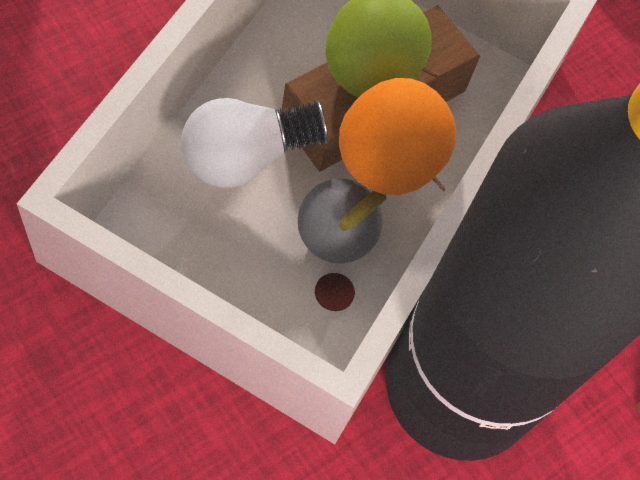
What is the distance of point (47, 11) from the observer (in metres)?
0.680

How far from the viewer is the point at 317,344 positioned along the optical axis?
1.980 ft

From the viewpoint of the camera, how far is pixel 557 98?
2.280 feet

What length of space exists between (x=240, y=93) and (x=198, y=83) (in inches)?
1.06

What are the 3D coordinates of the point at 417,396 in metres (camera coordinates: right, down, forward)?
(0.050, 0.080, 0.544)

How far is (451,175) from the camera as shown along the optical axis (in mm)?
659

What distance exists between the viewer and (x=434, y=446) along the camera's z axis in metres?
0.578

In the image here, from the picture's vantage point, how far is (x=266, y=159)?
58.9 cm

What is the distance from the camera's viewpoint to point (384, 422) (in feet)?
1.942

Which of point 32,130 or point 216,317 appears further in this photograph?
point 32,130

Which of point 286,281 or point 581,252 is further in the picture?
point 286,281

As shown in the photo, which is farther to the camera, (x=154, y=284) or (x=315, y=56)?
(x=315, y=56)

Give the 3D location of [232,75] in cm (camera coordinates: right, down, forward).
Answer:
(-5.5, -10.4, 67.2)

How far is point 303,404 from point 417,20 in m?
0.218

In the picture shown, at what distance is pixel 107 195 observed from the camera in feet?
2.028

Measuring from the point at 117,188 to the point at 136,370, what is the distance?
111mm

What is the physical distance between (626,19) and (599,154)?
1.360 ft

